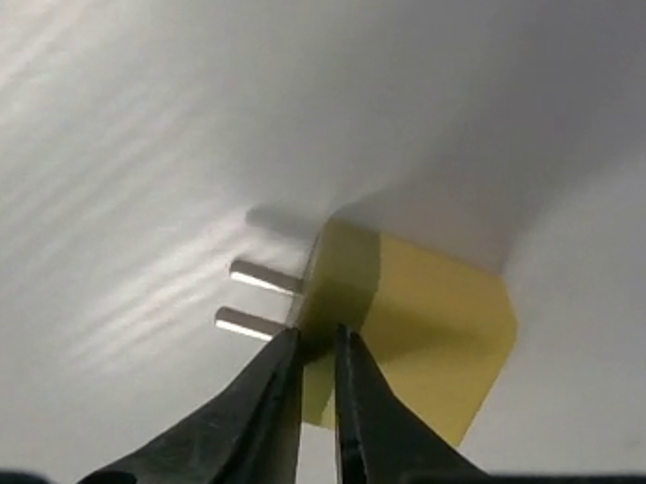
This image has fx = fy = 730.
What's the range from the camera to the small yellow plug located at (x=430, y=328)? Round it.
The picture puts the small yellow plug located at (x=430, y=328) at a depth of 6 in.
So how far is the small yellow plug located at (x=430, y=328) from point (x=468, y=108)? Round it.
The direct distance between the small yellow plug located at (x=430, y=328) and point (x=468, y=108) works out to 2 in.
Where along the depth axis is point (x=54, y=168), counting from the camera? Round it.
Point (x=54, y=168) sits 6 in from the camera.
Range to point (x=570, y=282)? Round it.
The depth of point (x=570, y=282) is 7 in.
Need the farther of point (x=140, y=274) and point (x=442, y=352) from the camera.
As for point (x=140, y=274) and point (x=442, y=352), the farther away is point (x=140, y=274).
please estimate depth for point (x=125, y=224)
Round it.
From the look of it, point (x=125, y=224) is 7 in from the camera.
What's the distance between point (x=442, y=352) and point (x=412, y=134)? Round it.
The estimated distance from point (x=412, y=134) to point (x=442, y=352) is 2 in.
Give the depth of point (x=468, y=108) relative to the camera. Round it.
Point (x=468, y=108) lies at roughly 6 in from the camera.
